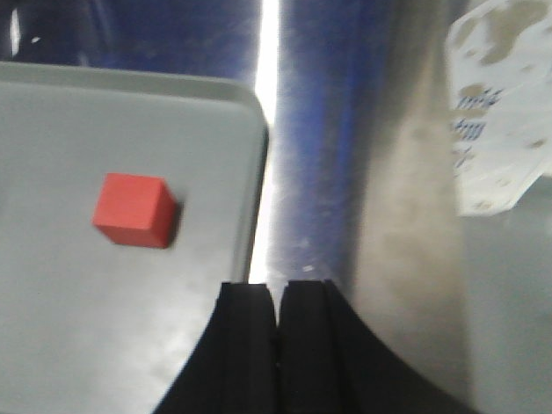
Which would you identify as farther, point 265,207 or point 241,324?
point 265,207

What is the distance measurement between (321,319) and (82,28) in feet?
1.293

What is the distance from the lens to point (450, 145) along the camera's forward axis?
0.315 meters

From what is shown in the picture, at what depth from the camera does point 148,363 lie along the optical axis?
0.254 metres

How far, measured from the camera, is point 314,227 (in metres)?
0.290

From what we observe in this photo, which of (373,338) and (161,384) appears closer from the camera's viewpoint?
(373,338)

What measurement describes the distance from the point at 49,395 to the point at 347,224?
7.96 inches

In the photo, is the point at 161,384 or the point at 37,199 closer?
the point at 161,384

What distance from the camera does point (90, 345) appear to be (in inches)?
10.19

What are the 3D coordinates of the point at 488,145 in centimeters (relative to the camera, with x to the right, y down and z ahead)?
(38.7, -11.3, 79.6)

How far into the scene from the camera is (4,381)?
0.826 feet

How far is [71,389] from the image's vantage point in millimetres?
250

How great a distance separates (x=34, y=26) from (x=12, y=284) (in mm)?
248

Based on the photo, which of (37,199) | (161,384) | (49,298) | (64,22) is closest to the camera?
(161,384)

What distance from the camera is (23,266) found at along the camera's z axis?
0.282 meters

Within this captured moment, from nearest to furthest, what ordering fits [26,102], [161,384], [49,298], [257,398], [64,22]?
[257,398] < [161,384] < [49,298] < [26,102] < [64,22]

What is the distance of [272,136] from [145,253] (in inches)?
4.87

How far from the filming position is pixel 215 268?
0.904 feet

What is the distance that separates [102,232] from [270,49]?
0.207m

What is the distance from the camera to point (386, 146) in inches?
12.35

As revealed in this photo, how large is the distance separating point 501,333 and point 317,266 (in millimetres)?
869

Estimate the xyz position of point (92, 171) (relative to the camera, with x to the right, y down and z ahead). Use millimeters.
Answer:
(-130, -25, 311)

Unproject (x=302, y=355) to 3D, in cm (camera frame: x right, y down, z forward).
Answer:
(0.5, 3.0, 8.9)
